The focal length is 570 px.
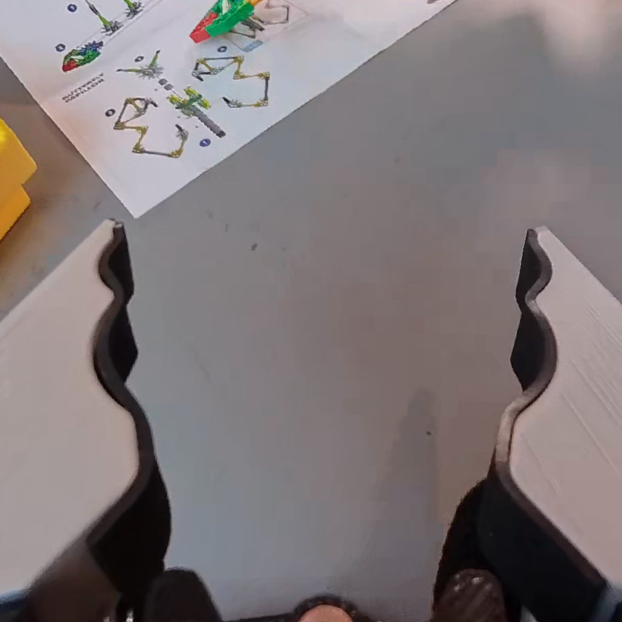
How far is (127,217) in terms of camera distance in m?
0.323

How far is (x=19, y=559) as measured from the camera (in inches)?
2.57

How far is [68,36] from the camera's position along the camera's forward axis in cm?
40.7

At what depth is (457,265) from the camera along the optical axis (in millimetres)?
265

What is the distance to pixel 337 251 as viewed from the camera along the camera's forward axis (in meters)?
0.283

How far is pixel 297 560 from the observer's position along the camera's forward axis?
21.7cm

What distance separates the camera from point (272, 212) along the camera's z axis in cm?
30.4

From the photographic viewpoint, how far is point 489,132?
301 millimetres
